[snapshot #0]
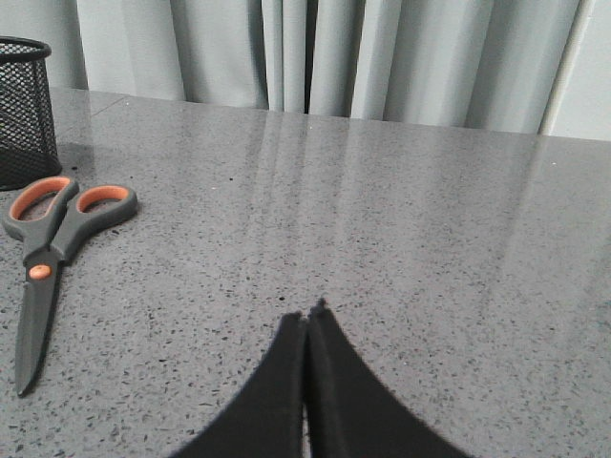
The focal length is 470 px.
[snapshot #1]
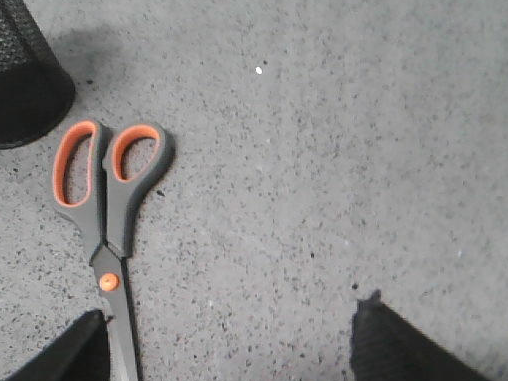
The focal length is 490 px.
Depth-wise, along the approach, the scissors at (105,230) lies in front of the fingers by 0.162 metres.
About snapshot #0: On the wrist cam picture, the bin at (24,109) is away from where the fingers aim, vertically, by 0.025 metres up.
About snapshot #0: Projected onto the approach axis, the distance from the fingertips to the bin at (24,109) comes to 0.255 metres.
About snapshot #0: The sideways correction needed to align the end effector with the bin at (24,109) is 0.205 metres to the left.
